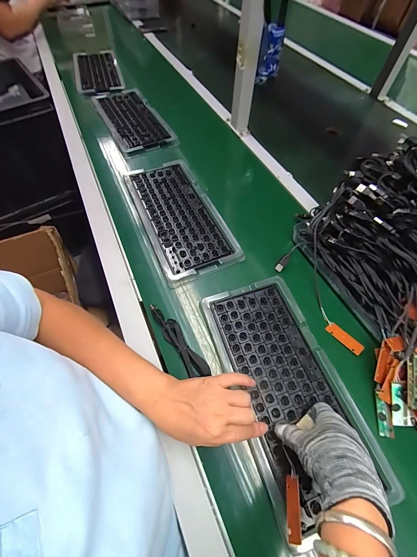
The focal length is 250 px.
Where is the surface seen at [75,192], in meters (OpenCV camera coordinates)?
(-0.607, -0.393, 1.157)

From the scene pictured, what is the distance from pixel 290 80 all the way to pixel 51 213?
3.674 feet

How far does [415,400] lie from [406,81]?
1.641m

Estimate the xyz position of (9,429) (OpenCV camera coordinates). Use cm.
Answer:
(-14.4, 10.9, 18.4)

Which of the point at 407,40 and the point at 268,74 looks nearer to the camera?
the point at 268,74

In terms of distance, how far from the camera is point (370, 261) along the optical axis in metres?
0.434

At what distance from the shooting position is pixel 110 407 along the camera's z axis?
0.956ft

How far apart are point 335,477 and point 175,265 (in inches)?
14.51

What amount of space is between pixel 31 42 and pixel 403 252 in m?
1.753

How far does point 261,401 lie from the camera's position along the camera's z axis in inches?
13.97

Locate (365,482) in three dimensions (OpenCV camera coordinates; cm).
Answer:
(13.6, 17.5, 21.8)

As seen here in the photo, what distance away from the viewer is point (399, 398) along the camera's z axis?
35.3 centimetres

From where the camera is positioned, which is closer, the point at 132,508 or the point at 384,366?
the point at 132,508

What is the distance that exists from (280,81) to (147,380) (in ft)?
3.395

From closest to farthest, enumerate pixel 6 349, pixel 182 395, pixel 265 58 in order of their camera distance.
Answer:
1. pixel 6 349
2. pixel 182 395
3. pixel 265 58

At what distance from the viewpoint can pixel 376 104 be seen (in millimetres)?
899

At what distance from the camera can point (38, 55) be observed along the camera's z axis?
1.191 meters

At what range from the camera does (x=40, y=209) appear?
114.0 cm

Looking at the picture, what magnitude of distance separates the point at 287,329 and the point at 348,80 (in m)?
0.976

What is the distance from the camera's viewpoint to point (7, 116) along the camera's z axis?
88.6cm

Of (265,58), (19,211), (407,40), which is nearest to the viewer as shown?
(265,58)

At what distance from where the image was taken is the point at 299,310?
43.0 cm
